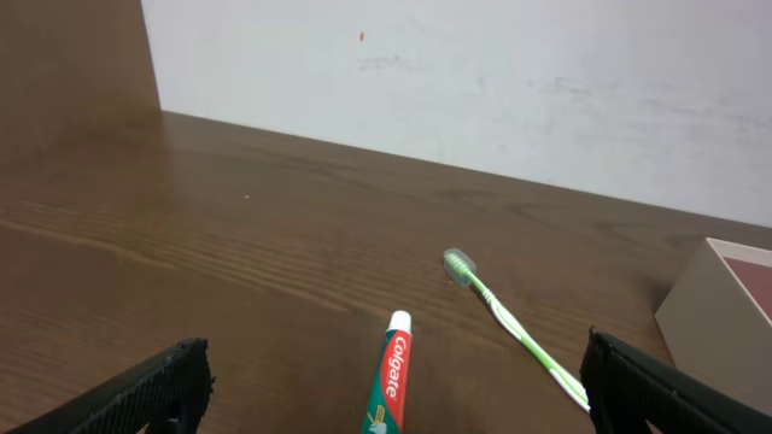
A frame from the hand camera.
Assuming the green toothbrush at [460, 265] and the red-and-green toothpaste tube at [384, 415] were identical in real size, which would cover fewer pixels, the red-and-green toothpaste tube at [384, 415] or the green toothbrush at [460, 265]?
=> The green toothbrush.
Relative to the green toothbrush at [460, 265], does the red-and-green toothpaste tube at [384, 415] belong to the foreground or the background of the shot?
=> The foreground.
